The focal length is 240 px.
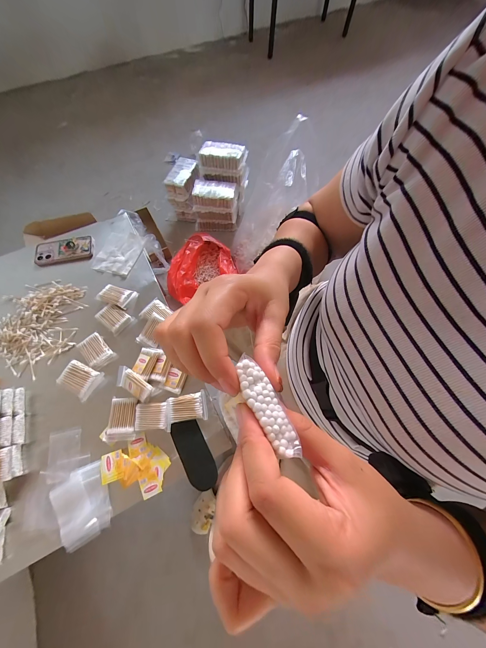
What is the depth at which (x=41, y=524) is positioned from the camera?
1.510 feet

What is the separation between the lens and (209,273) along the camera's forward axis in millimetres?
1137

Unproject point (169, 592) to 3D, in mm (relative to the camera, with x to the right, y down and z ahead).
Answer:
(-250, 909, 802)

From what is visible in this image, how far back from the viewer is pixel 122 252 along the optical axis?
0.70 meters

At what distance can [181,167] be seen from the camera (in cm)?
115.8

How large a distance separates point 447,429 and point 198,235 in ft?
3.76

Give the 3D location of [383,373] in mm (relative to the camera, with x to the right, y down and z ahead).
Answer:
(118, 42, 199)

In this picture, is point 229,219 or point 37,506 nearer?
point 37,506

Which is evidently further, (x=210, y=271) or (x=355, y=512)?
(x=210, y=271)

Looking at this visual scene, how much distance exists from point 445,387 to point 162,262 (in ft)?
3.79

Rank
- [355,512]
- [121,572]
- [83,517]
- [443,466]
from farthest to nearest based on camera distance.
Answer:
[121,572]
[83,517]
[443,466]
[355,512]

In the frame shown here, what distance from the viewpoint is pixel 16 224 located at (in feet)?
4.88

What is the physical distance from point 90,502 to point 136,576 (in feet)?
1.99

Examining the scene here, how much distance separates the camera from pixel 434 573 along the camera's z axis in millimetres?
152

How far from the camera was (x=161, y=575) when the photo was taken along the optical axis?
81.7cm

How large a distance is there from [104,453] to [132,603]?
0.69m

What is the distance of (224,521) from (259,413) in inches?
2.06

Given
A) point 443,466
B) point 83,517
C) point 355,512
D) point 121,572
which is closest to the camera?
point 355,512

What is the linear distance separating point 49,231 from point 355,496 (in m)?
1.55

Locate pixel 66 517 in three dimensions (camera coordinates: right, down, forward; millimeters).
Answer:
(-341, 373, 457)

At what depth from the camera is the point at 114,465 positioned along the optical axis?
1.604 ft

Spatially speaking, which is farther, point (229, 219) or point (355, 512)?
point (229, 219)

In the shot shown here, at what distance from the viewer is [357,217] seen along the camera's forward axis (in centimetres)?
25.0
